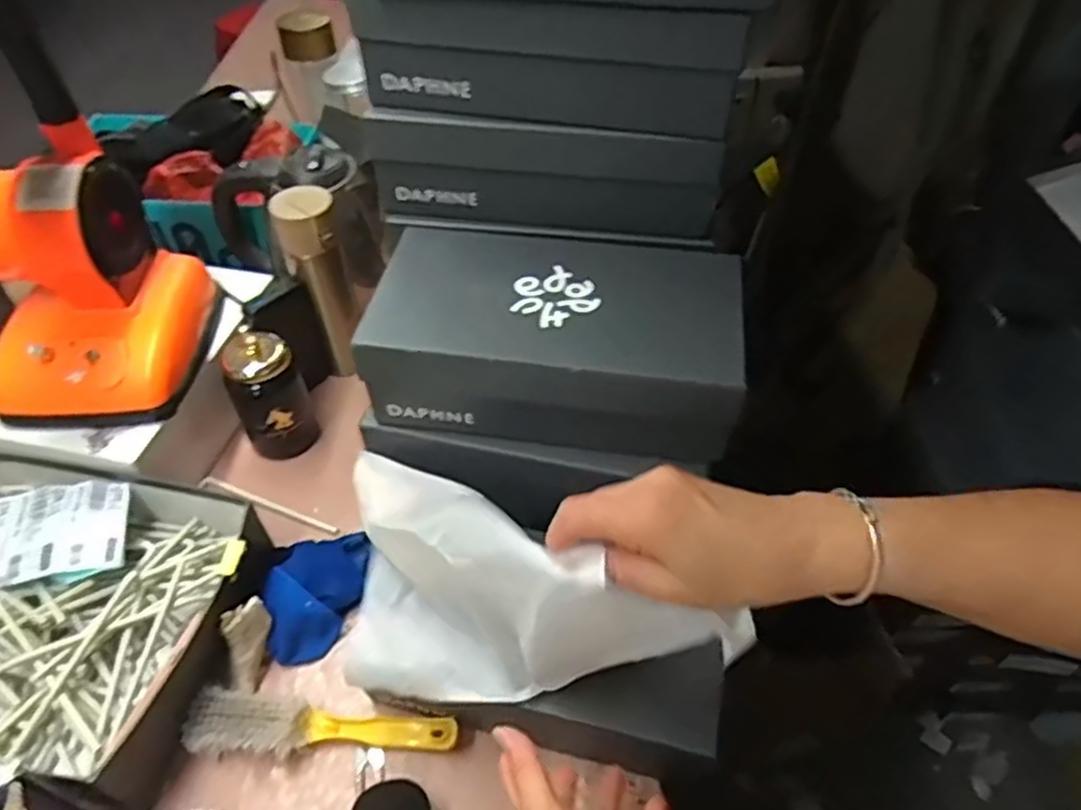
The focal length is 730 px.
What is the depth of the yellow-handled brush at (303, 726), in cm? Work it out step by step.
Opposite edges: (187, 718), (458, 735)
True size parallel to the image plane ≈ 23.2 cm
Size in pixels = √((458 − 187)² + (735 − 718)²) = 272 px
Distance from the camera = focal length × true size / size in pixels = 730 × 23.2 / 272 = 62.3 cm
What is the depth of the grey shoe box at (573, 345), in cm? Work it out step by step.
Opposite edges: (354, 335), (745, 382)
True size parallel to the image plane ≈ 33.2 cm
Size in pixels = √((745 − 354)² + (382 − 335)²) = 394 px
Distance from the camera = focal length × true size / size in pixels = 730 × 33.2 / 394 = 61.5 cm
